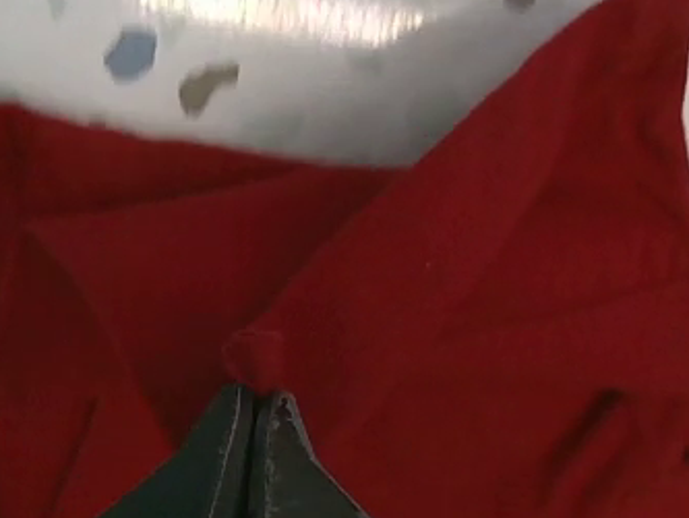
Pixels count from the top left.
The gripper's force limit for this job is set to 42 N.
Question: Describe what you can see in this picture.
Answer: Dark gripper fingers are at a fold of a rumpled red cloth, which lies on a pale, shiny surface with grey and brown specks.

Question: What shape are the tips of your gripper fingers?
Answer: They are narrow and tapered, coming to a point.

Question: How far back from the lens is the point at [9, 463] (inches)? Answer in a sentence.
Answer: The image puts the point at [9, 463] at a depth of 8.9 in.

Question: If you measured from the camera, would the point at [406, 92] or the red cloth at [257, 353] be closer? Answer in a sentence.
Answer: Depth-wise, of the point at [406, 92] and the red cloth at [257, 353], the nearer is the red cloth at [257, 353].

Question: How far do you reckon the point at [526, 268] is from the red cloth at [257, 353] (inches)? Answer in a sentence.
Answer: A straight line from the point at [526, 268] to the red cloth at [257, 353] would be 4.6 in long.

Question: Which sits further from the lens, the point at [166, 257] or the point at [594, 400]? Answer in a sentence.
Answer: Ranking the point at [594, 400] and the point at [166, 257] by depth, the farther comes out as the point at [594, 400].

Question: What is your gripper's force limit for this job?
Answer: The gripper's force limit is 42 N.

